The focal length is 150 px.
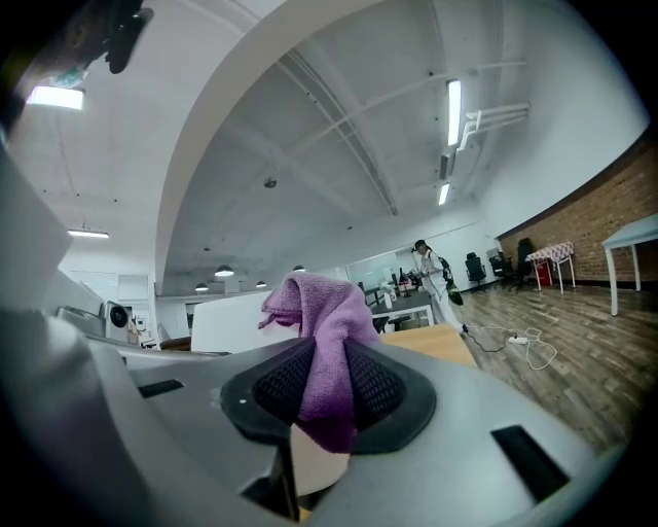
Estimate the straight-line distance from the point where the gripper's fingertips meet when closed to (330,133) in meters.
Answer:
3.122

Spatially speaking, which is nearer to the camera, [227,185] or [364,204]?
[227,185]

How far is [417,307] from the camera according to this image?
1578 millimetres

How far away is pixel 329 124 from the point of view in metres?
2.051

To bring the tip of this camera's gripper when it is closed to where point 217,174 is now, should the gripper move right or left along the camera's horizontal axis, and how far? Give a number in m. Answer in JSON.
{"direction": "left", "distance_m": 2.173}

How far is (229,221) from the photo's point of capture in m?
4.045

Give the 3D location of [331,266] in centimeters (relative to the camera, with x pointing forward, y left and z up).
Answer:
(636.3, -15.0, -13.6)

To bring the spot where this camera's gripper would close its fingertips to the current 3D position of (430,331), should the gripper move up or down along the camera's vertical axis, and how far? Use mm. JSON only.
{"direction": "down", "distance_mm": 362}

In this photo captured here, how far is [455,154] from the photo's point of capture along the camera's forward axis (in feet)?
6.517

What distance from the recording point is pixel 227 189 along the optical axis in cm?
290.0

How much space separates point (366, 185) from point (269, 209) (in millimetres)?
2746

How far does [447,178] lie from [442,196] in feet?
2.289

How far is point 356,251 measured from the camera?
6.188m

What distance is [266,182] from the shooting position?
2169 mm

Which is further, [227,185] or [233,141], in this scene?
[227,185]

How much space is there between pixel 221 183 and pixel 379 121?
3268mm

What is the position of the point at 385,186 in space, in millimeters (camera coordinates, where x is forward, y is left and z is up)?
(3706, -1504, 2002)

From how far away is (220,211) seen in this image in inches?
137.84

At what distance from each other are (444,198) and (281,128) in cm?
440.2

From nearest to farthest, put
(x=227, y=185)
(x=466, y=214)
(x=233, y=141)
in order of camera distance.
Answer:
(x=233, y=141) < (x=227, y=185) < (x=466, y=214)

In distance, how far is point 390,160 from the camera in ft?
9.707

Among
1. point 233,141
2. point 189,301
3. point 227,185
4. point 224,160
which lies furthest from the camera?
point 189,301

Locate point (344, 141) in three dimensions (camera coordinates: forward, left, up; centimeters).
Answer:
(243.4, -31.6, 225.0)

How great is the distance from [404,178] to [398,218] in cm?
211.1

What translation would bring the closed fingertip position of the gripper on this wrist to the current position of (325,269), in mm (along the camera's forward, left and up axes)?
(6288, 98, -211)

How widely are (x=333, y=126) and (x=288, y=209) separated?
2957mm

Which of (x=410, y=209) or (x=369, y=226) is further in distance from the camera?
(x=369, y=226)
